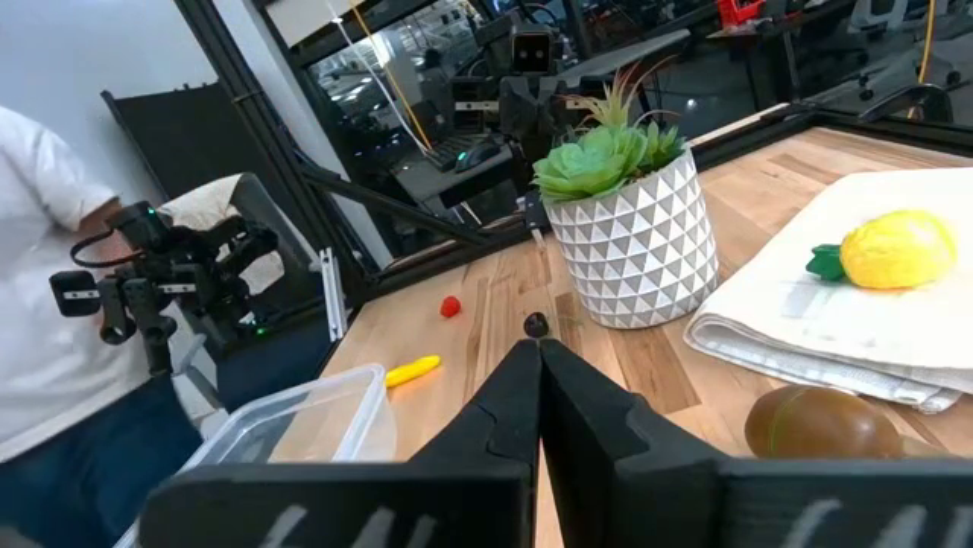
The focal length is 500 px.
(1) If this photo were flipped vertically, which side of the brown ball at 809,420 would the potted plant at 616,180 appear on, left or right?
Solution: left
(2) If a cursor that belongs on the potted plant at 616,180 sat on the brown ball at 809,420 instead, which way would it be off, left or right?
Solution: right
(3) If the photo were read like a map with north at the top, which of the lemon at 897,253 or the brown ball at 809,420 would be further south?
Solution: the brown ball
